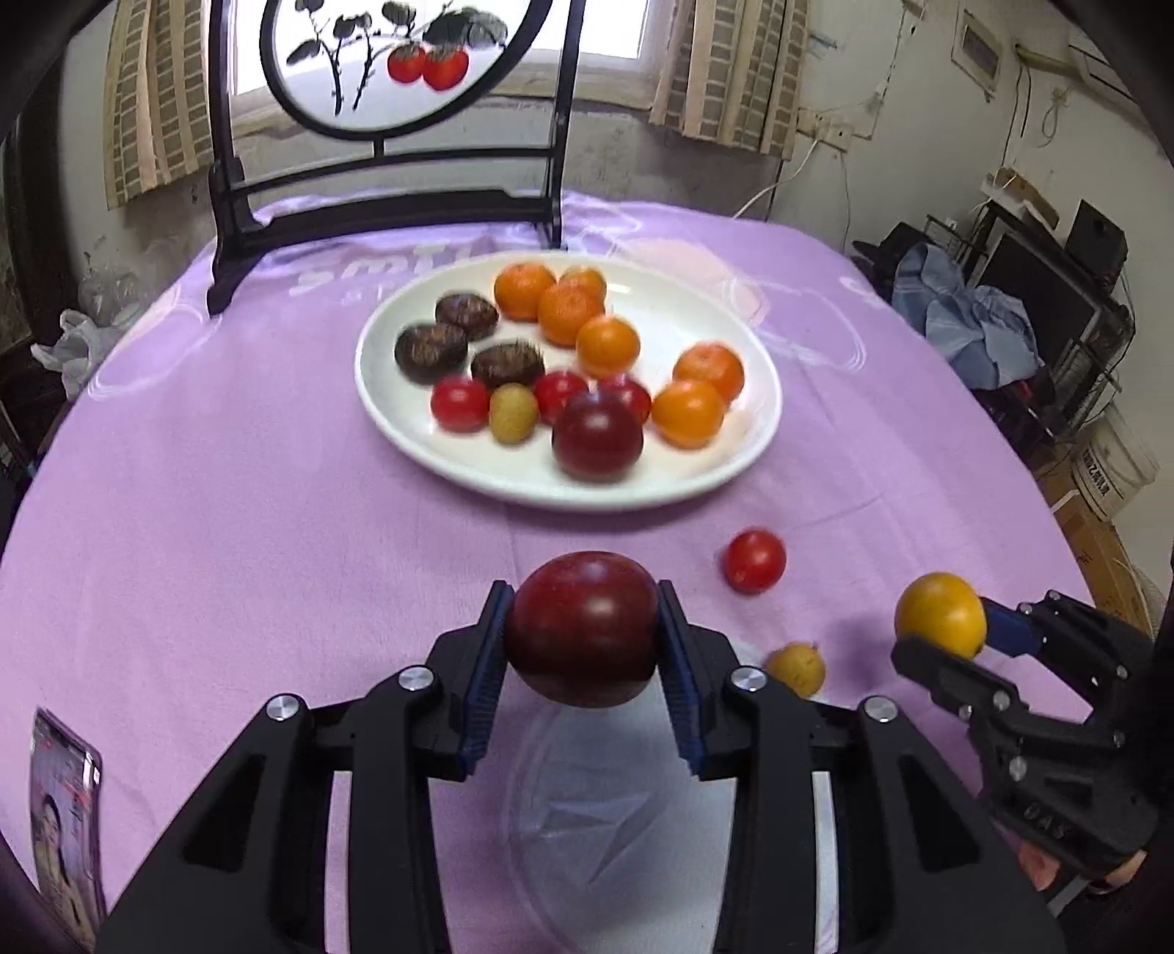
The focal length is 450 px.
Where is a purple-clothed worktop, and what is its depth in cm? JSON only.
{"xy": [220, 499], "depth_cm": 19.0}
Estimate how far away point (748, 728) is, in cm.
6.7
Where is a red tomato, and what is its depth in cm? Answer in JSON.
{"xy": [753, 560], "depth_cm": 18.9}
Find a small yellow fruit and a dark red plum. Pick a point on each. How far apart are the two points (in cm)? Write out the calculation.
Small yellow fruit: pixel (796, 668), depth ~ 15.7 cm
Dark red plum: pixel (582, 628), depth ~ 9.3 cm
Gap across the image ~ 9.8 cm
Depth gap = 15.7 - 9.3 = 6.4 cm
Total distance = sqrt(gap across the image**2 + depth gap**2) = sqrt(9.8**2 + 6.4**2) = 11.7 cm
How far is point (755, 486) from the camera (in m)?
0.244
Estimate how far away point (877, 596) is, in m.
0.206
